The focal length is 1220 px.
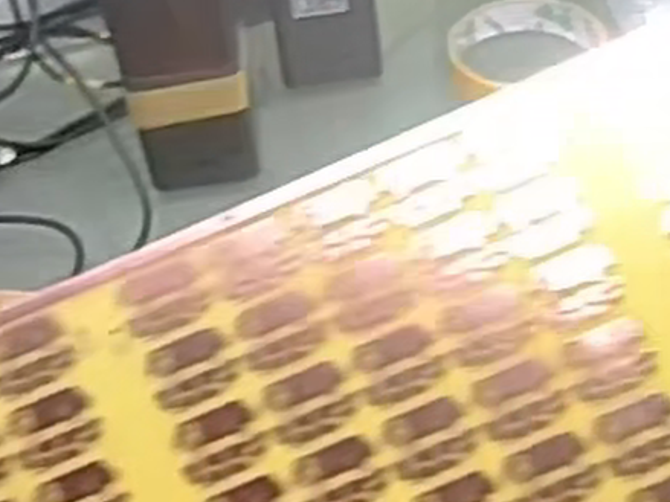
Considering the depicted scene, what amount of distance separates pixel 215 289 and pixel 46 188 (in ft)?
1.320

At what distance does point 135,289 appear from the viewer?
0.900ft

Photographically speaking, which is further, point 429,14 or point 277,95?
point 429,14

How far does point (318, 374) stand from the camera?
267mm

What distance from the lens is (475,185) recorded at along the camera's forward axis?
26.6 centimetres

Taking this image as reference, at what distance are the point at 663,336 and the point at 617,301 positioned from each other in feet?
0.040

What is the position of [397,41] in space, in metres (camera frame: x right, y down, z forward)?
(0.037, -0.125, 0.722)

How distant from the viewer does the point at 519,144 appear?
0.265 metres

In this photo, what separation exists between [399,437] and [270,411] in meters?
0.028

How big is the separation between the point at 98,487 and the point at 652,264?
129 mm

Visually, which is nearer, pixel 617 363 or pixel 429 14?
pixel 617 363

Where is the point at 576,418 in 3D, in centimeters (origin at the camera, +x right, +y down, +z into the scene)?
(5.1, 3.6, 25.7)

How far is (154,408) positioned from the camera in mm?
270

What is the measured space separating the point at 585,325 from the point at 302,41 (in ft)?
1.259

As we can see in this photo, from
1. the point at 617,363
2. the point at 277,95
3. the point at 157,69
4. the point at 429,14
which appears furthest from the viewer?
the point at 429,14

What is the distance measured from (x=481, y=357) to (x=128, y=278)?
0.263ft

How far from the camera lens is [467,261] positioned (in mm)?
265

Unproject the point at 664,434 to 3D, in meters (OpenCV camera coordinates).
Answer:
(0.070, 0.039, 0.254)

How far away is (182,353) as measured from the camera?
0.271 metres

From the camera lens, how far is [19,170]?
651 millimetres

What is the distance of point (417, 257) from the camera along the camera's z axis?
0.267m

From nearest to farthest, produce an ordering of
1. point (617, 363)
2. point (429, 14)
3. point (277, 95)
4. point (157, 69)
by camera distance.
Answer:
1. point (617, 363)
2. point (157, 69)
3. point (277, 95)
4. point (429, 14)
